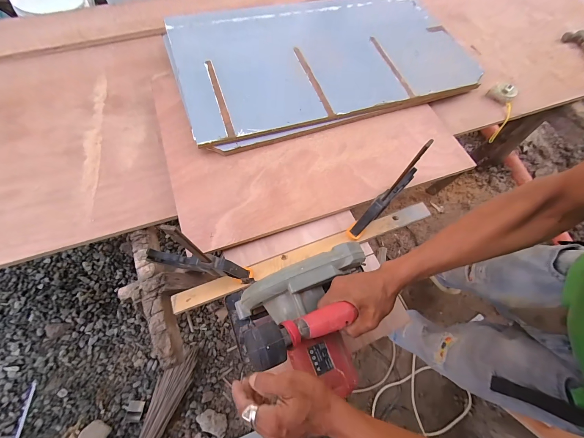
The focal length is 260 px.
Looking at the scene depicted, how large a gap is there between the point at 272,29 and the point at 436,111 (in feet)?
1.913

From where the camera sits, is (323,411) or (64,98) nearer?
(323,411)

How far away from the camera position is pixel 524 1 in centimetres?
92.1

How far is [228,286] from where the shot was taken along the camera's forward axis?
0.533 m

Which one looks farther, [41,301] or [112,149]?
[41,301]

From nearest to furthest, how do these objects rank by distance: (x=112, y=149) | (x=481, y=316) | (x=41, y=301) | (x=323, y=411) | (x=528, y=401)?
(x=323, y=411), (x=528, y=401), (x=112, y=149), (x=41, y=301), (x=481, y=316)

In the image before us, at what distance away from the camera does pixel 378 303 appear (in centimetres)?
36.1

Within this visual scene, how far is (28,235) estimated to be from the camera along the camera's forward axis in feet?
1.855

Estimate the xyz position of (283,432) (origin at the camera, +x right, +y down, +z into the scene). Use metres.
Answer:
(-0.010, 0.241, 0.292)

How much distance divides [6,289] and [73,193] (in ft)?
2.413

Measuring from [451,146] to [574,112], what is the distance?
53.2 centimetres

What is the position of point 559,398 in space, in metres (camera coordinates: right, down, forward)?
(0.405, 0.272, 0.391)

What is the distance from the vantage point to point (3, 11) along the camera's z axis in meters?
1.460

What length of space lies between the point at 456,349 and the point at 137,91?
3.540 ft

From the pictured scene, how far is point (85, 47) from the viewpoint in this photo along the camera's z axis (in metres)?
0.822

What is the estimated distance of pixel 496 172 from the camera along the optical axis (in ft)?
4.434

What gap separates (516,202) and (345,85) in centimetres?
96.8

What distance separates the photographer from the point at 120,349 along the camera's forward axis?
0.985 meters

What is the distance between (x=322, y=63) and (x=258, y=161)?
0.643 meters

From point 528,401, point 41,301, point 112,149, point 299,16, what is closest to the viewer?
point 528,401

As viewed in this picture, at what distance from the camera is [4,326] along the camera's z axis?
3.024ft

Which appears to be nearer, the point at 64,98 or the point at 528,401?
the point at 528,401

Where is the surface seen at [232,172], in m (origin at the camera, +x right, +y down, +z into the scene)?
(-0.142, -0.112, 0.616)
